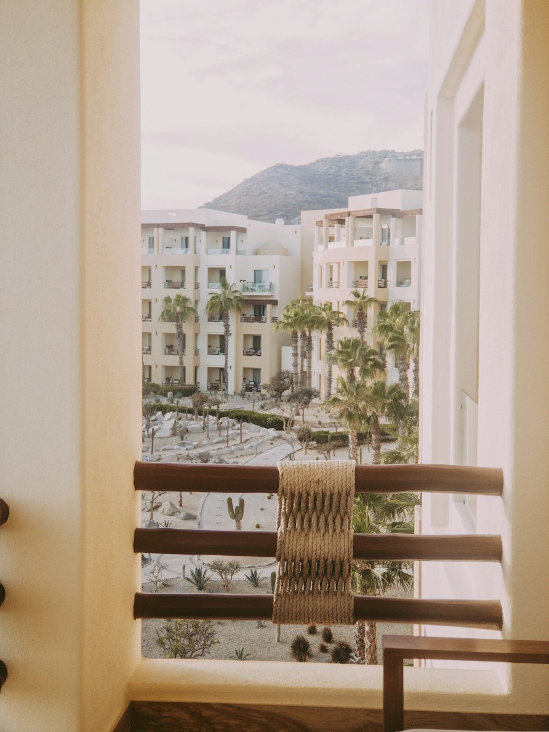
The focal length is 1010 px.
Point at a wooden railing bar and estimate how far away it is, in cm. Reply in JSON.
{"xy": [359, 546], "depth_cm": 312.3}
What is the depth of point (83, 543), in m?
2.842
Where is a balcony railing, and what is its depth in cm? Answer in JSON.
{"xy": [362, 542], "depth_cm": 313.1}
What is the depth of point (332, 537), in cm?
308.8
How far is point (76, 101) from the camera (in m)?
2.759
